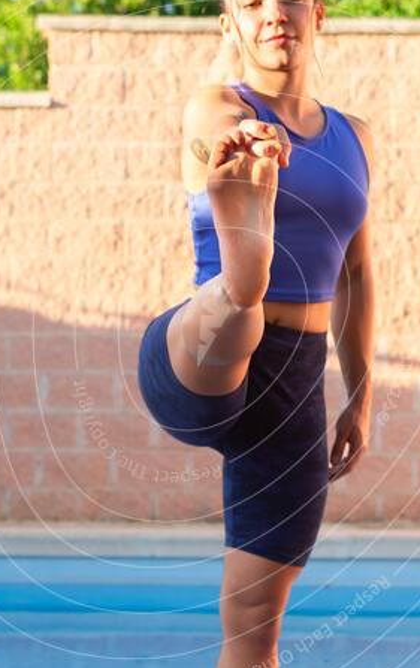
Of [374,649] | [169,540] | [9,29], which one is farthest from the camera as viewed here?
[9,29]

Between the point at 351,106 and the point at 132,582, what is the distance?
252cm

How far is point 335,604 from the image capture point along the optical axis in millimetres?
6543

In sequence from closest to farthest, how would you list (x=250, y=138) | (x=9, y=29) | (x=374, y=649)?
(x=250, y=138), (x=374, y=649), (x=9, y=29)

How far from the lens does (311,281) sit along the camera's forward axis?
2.70 m

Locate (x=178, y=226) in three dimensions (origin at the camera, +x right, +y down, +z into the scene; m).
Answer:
(-0.15, -0.50, 7.74)

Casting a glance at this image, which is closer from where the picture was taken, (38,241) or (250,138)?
(250,138)

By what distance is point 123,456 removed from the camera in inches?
307

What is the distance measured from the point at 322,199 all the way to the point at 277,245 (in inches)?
4.3

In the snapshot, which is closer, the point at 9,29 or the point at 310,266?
the point at 310,266

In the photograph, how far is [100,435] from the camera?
7814 millimetres

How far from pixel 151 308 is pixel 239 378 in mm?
5328

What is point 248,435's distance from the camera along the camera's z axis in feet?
8.66

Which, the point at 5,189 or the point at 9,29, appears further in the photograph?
the point at 9,29

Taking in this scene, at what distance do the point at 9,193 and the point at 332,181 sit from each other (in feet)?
17.1

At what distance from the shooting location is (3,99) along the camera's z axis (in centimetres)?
770

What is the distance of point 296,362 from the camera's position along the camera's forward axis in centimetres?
267

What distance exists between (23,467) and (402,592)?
211 cm

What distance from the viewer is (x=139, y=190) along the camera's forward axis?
7.74 m

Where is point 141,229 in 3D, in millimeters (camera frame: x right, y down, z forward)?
(-323, -491, 7753)

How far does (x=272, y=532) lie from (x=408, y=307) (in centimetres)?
525

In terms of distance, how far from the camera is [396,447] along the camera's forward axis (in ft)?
25.4

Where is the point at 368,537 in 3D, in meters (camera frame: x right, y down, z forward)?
(0.70, 0.90, 7.32)
